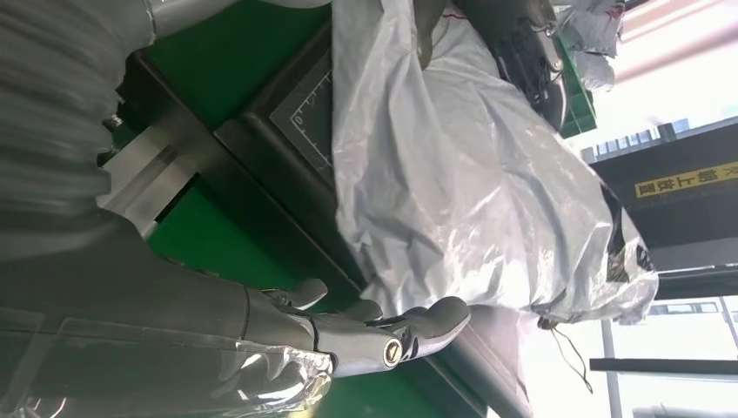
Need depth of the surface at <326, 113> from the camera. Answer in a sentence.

In camera coordinates, the surface at <326, 113> has a depth of 0.217m.

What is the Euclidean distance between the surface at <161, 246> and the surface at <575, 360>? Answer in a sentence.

The vector from the surface at <161, 246> to the surface at <575, 360> has a length of 0.598m.

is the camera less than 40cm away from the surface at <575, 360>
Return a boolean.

false

